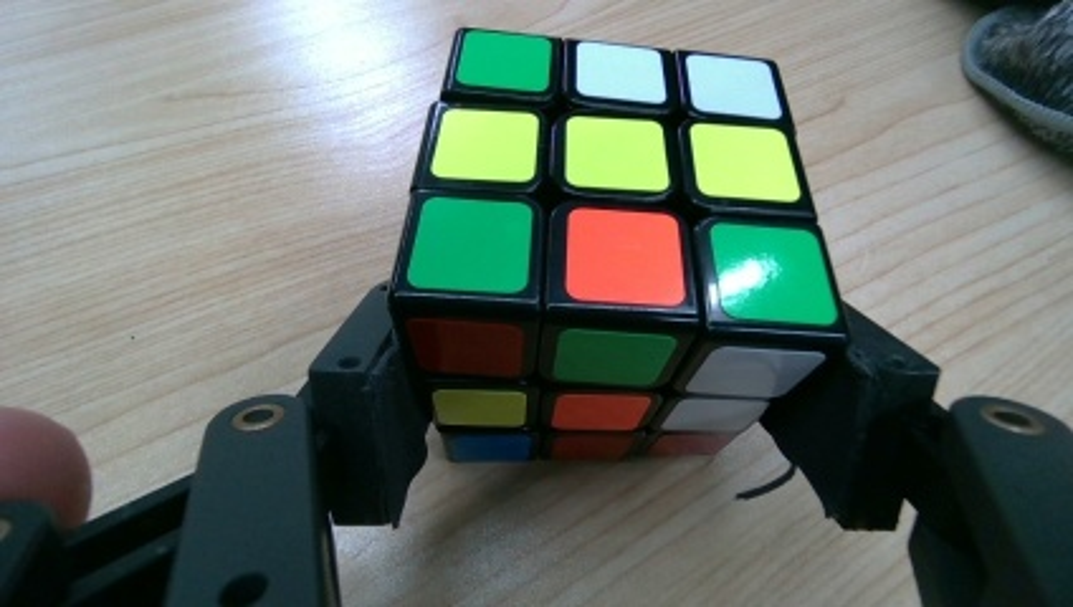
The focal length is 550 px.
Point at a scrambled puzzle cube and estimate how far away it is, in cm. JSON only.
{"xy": [616, 302], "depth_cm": 6.4}
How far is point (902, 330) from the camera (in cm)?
13.2
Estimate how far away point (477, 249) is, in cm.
6.6
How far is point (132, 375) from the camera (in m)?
0.118
